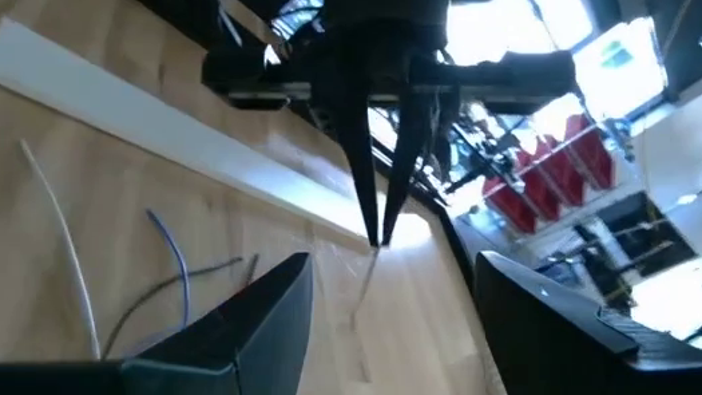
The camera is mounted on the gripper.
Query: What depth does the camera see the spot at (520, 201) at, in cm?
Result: The spot at (520, 201) sits about 330.6 centimeters away.
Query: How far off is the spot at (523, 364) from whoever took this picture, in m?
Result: It's 0.080 meters away.
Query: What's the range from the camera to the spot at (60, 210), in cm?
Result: 24.0 centimeters.
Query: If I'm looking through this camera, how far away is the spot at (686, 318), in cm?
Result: Roughly 303.9 centimeters.
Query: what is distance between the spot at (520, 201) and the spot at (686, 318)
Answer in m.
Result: Around 1.413 meters.
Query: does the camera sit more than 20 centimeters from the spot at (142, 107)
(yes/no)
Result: yes
